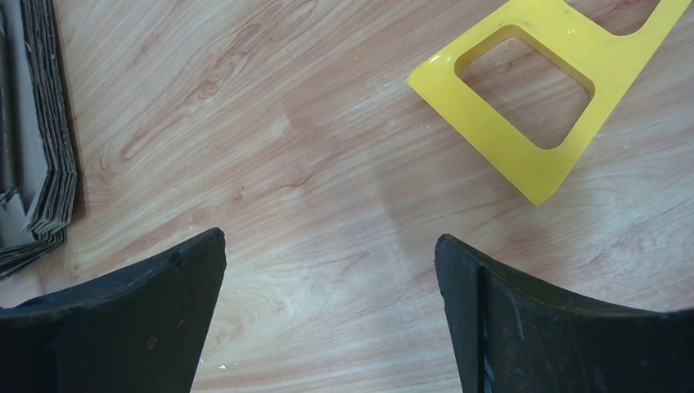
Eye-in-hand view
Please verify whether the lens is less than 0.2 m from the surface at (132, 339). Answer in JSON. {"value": true}
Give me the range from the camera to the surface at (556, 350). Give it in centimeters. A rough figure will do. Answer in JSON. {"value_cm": 6}
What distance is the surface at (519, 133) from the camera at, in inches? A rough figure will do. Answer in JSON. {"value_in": 7}
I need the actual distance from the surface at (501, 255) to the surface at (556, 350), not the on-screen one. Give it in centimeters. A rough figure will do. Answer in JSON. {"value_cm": 13}
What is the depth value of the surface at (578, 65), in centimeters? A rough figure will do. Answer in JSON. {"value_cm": 16}
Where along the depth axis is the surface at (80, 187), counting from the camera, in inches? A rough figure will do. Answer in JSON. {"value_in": 16}
